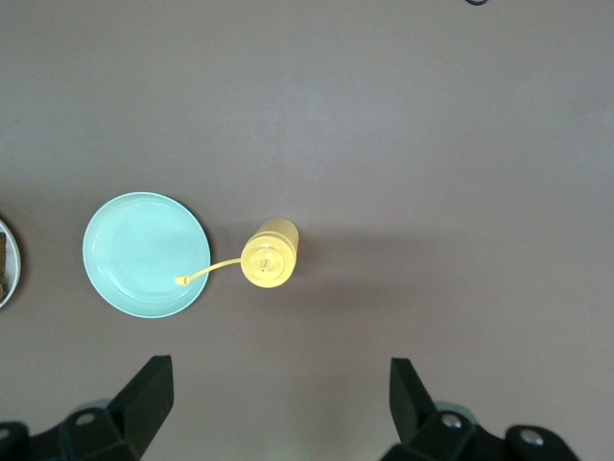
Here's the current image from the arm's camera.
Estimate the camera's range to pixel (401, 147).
~55.7 cm
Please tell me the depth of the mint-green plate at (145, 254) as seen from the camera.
~58.6 cm
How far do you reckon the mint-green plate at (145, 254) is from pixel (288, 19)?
~41.4 cm
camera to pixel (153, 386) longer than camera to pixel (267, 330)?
no
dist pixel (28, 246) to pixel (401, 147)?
~61.4 cm
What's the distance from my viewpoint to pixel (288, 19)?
~53.1 cm
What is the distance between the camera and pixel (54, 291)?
~60.8 cm
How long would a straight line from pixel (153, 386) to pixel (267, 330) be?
~49.0 cm
